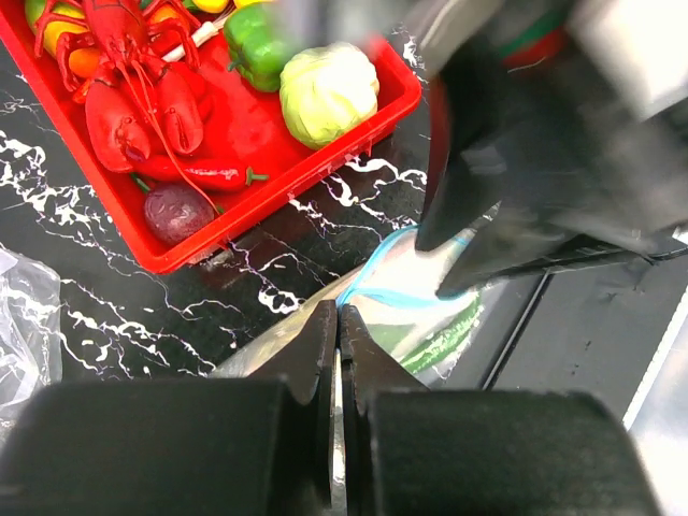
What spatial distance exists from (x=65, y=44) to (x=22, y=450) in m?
0.464

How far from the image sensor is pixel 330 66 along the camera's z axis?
36.1 cm

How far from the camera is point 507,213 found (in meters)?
0.123

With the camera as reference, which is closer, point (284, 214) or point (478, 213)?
point (478, 213)

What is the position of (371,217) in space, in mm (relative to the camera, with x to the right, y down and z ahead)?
(27, -46, 435)

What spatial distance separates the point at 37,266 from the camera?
0.397 m

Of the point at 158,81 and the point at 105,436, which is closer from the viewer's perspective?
the point at 105,436

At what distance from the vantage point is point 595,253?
5.79 inches

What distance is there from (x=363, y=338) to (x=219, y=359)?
33.8 cm

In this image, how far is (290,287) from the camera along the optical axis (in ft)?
1.395

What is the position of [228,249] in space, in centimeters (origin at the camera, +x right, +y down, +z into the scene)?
(-12.1, -1.2, 43.3)

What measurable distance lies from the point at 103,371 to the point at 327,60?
0.368 metres

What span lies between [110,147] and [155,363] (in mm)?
209

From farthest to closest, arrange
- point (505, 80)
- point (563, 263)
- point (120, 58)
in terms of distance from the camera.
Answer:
point (120, 58), point (563, 263), point (505, 80)

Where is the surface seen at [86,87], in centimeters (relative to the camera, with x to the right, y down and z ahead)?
(-25.1, -16.9, 40.2)

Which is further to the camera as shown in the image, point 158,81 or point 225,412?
point 158,81

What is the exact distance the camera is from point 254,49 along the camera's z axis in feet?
1.278

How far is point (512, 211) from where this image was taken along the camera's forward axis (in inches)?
4.75

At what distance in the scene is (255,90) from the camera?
0.457 meters

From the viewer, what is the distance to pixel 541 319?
16.27 inches

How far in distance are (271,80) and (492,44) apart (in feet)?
1.184

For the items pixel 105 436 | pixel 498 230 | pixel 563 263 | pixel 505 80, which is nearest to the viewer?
pixel 105 436

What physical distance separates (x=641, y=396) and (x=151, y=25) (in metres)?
0.600
